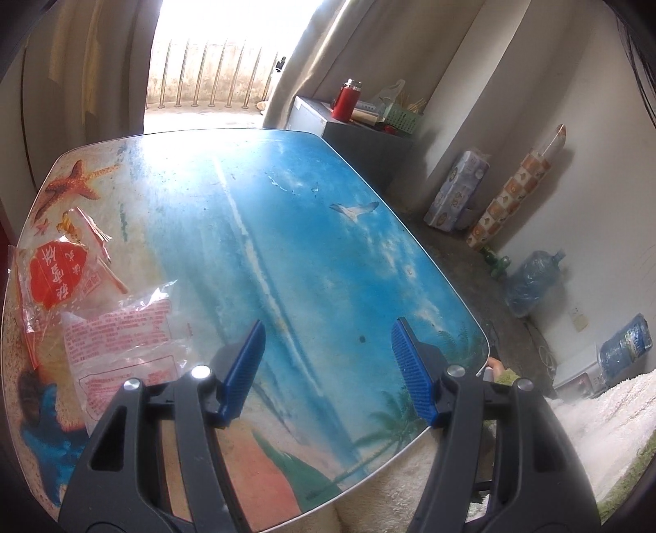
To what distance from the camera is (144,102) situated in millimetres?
574

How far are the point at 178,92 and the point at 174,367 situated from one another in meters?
2.214

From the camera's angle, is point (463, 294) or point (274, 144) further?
point (463, 294)

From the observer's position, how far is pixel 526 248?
1.315 metres

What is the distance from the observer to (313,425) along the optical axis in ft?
0.559

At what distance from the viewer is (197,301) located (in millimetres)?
202

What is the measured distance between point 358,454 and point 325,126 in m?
1.015

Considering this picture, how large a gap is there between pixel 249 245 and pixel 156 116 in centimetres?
193.7

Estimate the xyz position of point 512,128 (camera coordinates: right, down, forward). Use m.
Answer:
(1.214, -0.885, 1.173)

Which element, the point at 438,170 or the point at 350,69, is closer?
the point at 350,69

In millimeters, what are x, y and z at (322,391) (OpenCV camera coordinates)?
(-7, 109, 193)

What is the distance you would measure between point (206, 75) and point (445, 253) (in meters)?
2.180

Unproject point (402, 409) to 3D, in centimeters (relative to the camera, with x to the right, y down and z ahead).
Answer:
(6.8, 14.1, 20.4)

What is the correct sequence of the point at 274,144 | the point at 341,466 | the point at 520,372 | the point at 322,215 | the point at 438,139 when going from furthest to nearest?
the point at 438,139 → the point at 520,372 → the point at 274,144 → the point at 322,215 → the point at 341,466

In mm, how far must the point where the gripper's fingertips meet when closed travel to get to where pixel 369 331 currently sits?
131

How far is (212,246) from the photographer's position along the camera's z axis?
245 millimetres

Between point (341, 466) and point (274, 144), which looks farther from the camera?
point (274, 144)

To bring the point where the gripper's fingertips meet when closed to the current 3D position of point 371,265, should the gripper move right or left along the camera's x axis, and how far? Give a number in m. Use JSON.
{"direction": "right", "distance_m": 0.052}

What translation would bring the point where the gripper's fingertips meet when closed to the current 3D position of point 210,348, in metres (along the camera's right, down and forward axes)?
(-0.098, 0.036, 0.051)

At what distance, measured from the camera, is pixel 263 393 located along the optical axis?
174 mm

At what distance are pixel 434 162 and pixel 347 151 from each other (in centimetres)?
53.9

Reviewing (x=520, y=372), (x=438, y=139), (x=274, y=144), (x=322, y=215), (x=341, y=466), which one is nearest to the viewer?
(x=341, y=466)

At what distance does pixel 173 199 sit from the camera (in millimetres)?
265

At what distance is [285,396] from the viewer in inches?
7.07

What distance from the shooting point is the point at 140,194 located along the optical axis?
25.0 cm

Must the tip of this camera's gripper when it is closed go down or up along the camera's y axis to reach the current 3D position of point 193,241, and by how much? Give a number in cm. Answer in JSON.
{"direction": "up", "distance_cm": 5.7}

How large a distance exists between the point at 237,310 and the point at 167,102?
7.277 feet
